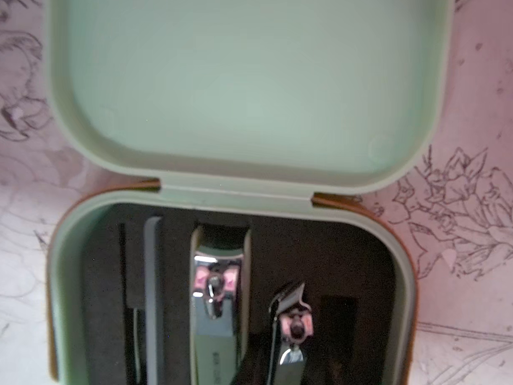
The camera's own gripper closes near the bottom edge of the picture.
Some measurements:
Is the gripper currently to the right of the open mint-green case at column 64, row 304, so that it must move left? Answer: yep
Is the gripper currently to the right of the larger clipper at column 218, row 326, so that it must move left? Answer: yep
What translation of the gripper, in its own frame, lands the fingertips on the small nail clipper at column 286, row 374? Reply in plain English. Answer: 3 mm left, 5 mm down and 0 mm back in the gripper frame.
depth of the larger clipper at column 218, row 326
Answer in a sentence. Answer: The camera is 94 mm from the larger clipper at column 218, row 326.
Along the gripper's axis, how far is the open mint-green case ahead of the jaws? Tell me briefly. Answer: Approximately 6 mm.
